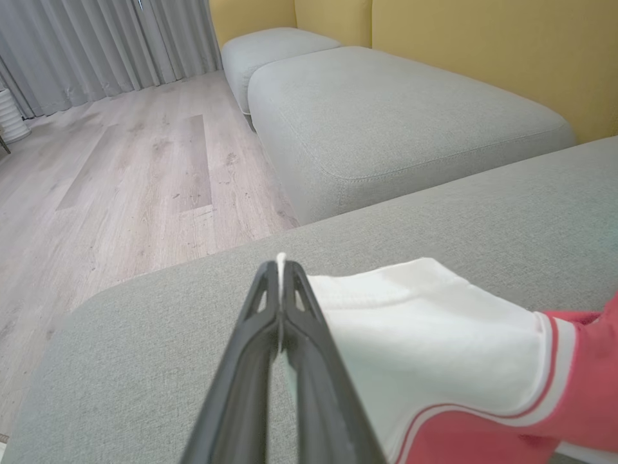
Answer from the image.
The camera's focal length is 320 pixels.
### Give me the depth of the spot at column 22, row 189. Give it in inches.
61.2 in

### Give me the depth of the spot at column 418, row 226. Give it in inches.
15.6 in

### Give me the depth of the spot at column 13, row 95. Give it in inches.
105.5 in

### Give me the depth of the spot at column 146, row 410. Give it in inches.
9.9 in

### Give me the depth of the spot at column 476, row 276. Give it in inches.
12.5 in

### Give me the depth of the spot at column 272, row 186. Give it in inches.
49.2 in

